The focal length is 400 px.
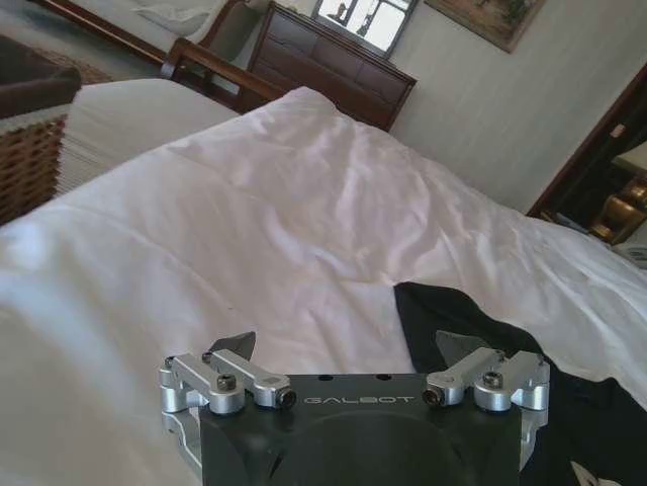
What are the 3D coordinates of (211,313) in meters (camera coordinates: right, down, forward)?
(-0.083, 0.047, 0.289)

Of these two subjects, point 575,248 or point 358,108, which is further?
point 358,108

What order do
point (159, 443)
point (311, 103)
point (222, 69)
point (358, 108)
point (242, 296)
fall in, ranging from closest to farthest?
point (159, 443), point (242, 296), point (311, 103), point (222, 69), point (358, 108)

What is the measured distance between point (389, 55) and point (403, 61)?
12.8 cm

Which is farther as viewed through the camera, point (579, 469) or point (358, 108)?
point (358, 108)

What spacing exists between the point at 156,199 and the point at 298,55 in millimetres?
2780

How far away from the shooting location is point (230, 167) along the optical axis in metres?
0.513

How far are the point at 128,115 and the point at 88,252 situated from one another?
875mm

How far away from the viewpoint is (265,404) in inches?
4.80

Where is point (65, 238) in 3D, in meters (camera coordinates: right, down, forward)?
(-0.170, -0.006, 0.257)

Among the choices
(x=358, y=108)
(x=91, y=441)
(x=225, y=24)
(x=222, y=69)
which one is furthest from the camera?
(x=358, y=108)

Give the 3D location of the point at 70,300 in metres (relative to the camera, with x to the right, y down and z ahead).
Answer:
(-0.145, 0.030, 0.225)

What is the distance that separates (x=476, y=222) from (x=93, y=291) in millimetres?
972

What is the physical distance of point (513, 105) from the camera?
10.689ft

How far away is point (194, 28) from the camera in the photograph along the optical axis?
8.517 ft

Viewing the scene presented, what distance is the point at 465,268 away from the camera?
2.182 feet

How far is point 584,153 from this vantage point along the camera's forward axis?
127.86 inches

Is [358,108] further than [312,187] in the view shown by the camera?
Yes

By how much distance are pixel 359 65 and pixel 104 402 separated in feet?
9.663

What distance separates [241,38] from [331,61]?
27.06 inches

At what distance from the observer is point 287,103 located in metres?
1.136

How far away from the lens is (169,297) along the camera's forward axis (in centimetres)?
27.3

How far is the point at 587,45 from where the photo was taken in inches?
119.50
